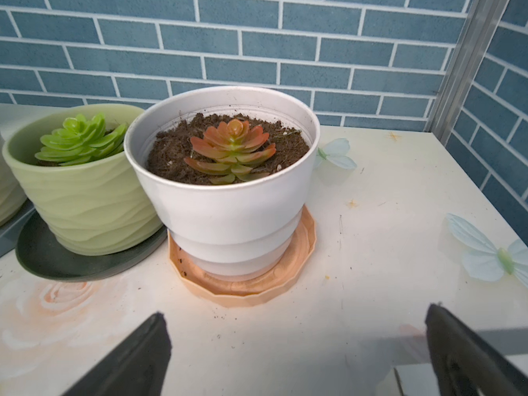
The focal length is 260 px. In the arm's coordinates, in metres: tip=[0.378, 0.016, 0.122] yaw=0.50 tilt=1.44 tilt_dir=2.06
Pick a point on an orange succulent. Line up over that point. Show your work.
Orange succulent: at (230, 151)
Where the gripper would land: below the picture
Gap right in the picture ≈ -0.045 m
Gap up in the picture ≈ 0.114 m
Picture right, in the arm's axes = (cos(yaw), sin(yaw)) = (cos(0.50), sin(0.50)) = (0.878, 0.479)
Picture up, in the arm's axes = (-sin(yaw), cos(yaw)) = (-0.479, 0.878)
Move = gap right × picture right + gap up × picture up = -0.045 × (0.878, 0.479) + 0.114 × (-0.479, 0.878) = (-0.094, 0.079) m
Target = tip + move = (0.378, 0.016) + (-0.094, 0.079) = (0.284, 0.095) m
Distance to move = √((-0.094)² + 0.079²) = 0.123 m
Lined up to begin with (within 0.02 m)? 0.123 ≥ 0.02, so no
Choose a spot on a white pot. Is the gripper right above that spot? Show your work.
White pot: at (237, 210)
Where the gripper would land: below the picture
Gap right in the picture ≈ -0.032 m
Gap up in the picture ≈ 0.063 m
Picture right, in the arm's axes = (cos(yaw), sin(yaw)) = (cos(0.50), sin(0.50)) = (0.878, 0.479)
Picture up, in the arm's axes = (-sin(yaw), cos(yaw)) = (-0.479, 0.878)
Move = gap right × picture right + gap up × picture up = -0.032 × (0.878, 0.479) + 0.063 × (-0.479, 0.878) = (-0.058, 0.040) m
Target = tip + move = (0.378, 0.016) + (-0.058, 0.040) = (0.320, 0.056) m
Distance to move = √((-0.058)² + 0.040²) = 0.070 m
Lined up (within 0.02 m)? 0.070 ≥ 0.02, so no
